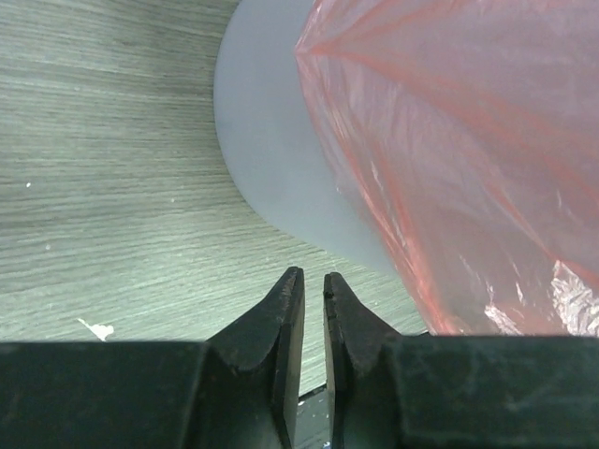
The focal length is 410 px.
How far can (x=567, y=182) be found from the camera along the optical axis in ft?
0.281

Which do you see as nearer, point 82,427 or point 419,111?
point 82,427

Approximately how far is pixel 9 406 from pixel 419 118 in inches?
3.93

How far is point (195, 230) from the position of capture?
0.801 feet

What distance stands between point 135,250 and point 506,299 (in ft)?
0.614

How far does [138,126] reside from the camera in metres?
0.213

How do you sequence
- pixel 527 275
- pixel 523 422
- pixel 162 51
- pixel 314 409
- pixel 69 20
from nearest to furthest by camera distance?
pixel 523 422
pixel 527 275
pixel 69 20
pixel 162 51
pixel 314 409

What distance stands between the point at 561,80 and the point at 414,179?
0.040 metres

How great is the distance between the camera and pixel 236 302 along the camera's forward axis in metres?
0.273

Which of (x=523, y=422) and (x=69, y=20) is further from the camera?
(x=69, y=20)

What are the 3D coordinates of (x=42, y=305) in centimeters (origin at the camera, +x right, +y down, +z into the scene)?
(-12.3, 3.9, 19.9)

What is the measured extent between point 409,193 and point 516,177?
2.8 cm

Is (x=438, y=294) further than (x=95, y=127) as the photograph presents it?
No

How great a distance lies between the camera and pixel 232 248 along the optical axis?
26.3cm

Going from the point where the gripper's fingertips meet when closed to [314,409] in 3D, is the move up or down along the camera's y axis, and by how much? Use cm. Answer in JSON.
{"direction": "down", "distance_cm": 13.9}

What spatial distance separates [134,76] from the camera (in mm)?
208

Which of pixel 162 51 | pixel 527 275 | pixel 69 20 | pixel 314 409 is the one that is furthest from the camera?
pixel 314 409

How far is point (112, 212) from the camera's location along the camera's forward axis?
212 millimetres

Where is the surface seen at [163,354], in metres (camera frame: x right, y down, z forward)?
(-0.011, 0.011, 0.034)

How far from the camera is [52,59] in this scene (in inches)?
7.29

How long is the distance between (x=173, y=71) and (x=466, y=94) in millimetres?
172

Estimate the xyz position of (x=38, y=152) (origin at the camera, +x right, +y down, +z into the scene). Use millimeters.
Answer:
(-118, -33, 187)

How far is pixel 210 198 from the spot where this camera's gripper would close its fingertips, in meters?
0.119

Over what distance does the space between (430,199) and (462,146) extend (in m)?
0.017

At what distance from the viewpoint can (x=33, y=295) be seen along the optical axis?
0.641 feet

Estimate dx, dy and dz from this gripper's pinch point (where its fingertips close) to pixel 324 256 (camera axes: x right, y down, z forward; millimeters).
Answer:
(15, 7, 170)

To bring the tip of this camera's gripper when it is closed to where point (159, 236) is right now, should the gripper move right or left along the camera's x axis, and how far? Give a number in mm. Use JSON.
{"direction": "left", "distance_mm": 83}
